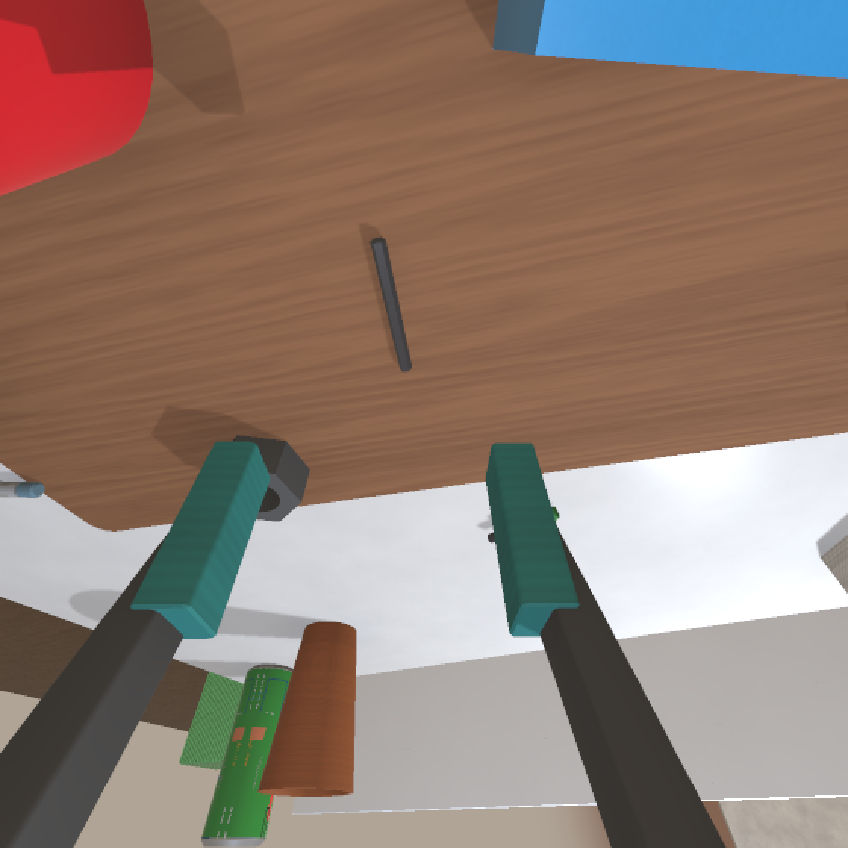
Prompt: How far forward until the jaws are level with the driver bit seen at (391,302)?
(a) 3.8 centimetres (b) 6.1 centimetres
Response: (b)

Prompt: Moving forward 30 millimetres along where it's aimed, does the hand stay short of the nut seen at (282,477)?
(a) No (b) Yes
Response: (b)

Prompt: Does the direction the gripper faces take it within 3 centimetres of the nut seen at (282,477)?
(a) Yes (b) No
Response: (b)

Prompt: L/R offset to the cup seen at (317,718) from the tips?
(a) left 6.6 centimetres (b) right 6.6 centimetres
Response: (a)

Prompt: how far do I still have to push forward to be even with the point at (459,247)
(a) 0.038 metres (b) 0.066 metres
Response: (b)

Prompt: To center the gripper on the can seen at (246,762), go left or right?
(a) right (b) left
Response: (b)

